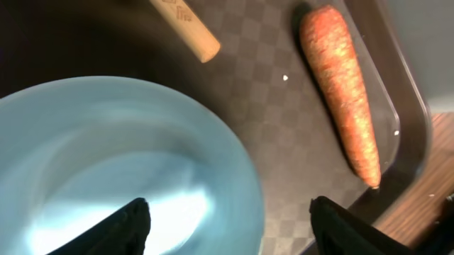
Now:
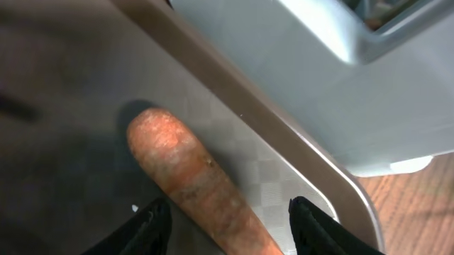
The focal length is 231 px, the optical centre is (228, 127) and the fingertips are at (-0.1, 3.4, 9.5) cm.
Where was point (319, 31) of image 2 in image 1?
out of view
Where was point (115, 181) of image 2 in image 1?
[276, 54]
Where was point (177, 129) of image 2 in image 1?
[341, 28]
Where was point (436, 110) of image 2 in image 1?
out of view
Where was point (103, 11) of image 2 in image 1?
out of view
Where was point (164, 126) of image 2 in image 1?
[336, 22]
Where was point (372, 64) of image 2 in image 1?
out of view
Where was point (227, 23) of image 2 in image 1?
out of view
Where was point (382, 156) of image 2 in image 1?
out of view
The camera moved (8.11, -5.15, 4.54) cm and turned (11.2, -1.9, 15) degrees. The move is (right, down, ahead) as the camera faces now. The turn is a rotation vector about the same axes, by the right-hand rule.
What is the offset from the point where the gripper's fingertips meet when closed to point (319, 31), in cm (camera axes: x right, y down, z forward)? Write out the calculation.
Match in image 1: out of view, so can't triangulate
Depth by eye ≈ 8.8 cm
Right of the camera = (x - centre x) × depth / focal length = (319 - 228) × 8.8 / 231 = 3.5 cm
Down from the camera = (y - centre y) × depth / focal length = (31 - 127) × 8.8 / 231 = -3.7 cm
Offset = (right, down, depth) - fingertips = (3.5, -3.7, 8.8) - (-0.1, 3.4, 9.5) = (3.6, -7.1, -0.7) cm
Would closing now pinch that exact spot? no
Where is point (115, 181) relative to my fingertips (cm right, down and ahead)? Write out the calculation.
Match in image 1: (276, 54)
Lens distortion: small
Corrected for the turn = (276, 54) rotated by (-11.2, 1.9, -15) degrees = (268, 90)
Disparity in x = 268 - 115 = 153 px
Pixels from centre = 268 - 228 = 40 px
Depth = (focal length × move right - pixels from centre × move ahead) / disparity = (231 × 8.11 - 40 × 4.54) / 153 = (1873.41 - 181.6) / 153 = 1691.81 / 153 = 11.1 cm
Right of the camera = (x - centre x) × depth / focal length = (115 - 228) × 11.1 / 231 = -5.4 cm
Down from the camera = (y - centre y) × depth / focal length = (181 - 127) × 11.1 / 231 = 2.6 cm
Offset = (right, down, depth) - fingertips = (-5.4, 2.6, 11.1) - (-0.1, 3.4, 9.5) = (-5.3, -0.8, 1.6) cm
Would closing now pinch that exact spot? no
